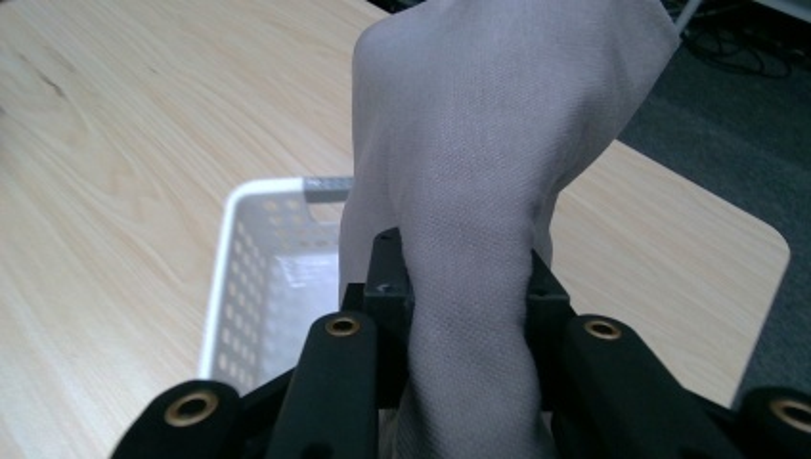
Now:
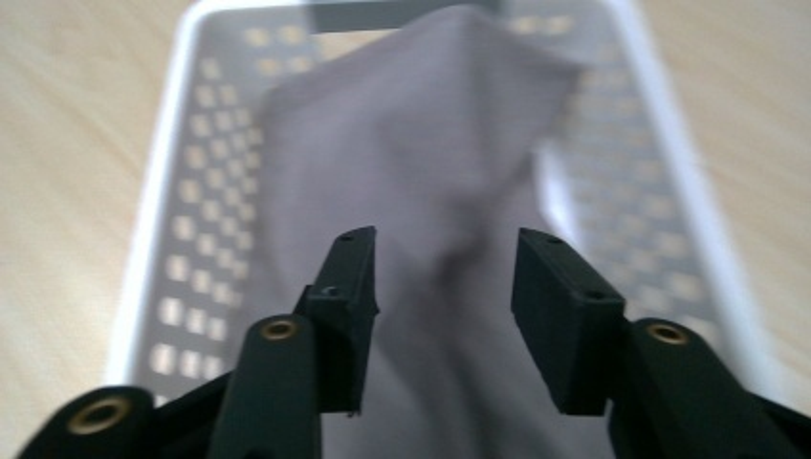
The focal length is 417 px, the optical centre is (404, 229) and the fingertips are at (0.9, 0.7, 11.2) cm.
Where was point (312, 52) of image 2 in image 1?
[305, 214]
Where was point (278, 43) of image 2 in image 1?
[283, 209]
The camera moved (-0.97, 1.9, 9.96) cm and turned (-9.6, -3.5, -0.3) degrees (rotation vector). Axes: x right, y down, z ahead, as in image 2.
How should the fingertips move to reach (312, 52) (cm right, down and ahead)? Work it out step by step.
Match in image 1: (305, 214)
Lens distortion: small
Corrected for the turn = (305, 214) rotated by (9.6, 3.5, 0.3) degrees = (330, 143)
Parallax in y = 143 − 52 = 91 px
Pixels from centre = 143 − 229 = -86 px
Depth = (focal length × move down − pixels from centre × move ahead) / parallax = (417 × 1.9 − (-86) × 9.96) / 91 = (792.3 − (-856.56)) / 91 = 1648.86 / 91 = 18.1 cm
Right of the camera = (x − centre x) × depth / focal length = (312 − 404) × 18.1 / 417 = -4.0 cm
Down from the camera = (y − centre y) × depth / focal length = (52 − 229) × 18.1 / 417 = -7.7 cm
Offset = (right, down, depth) − fingertips = (-4.0, -7.7, 18.1) − (0.9, 0.7, 11.2) = (-4.9, -8.4, 6.9) cm
Would closing now pinch that exact spot? no
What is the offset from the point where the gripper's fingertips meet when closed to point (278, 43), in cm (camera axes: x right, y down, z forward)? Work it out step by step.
Match in image 1: (283, 209)
Lens distortion: small
Corrected for the turn = (283, 209) rotated by (9.6, 3.5, 0.3) degrees = (308, 138)
Parallax in y = 138 − 43 = 95 px
Pixels from centre = 138 − 229 = -91 px
Depth = (focal length × move down − pixels from centre × move ahead) / parallax = (417 × 1.9 − (-91) × 9.96) / 95 = (792.3 − (-906.36)) / 95 = 1698.66 / 95 = 17.9 cm
Right of the camera = (x − centre x) × depth / focal length = (278 − 404) × 17.9 / 417 = -5.4 cm
Down from the camera = (y − centre y) × depth / focal length = (43 − 229) × 17.9 / 417 = -8.0 cm
Offset = (right, down, depth) − fingertips = (-5.4, -8.0, 17.9) − (0.9, 0.7, 11.2) = (-6.3, -8.7, 6.7) cm
Would closing now pinch that exact spot? no
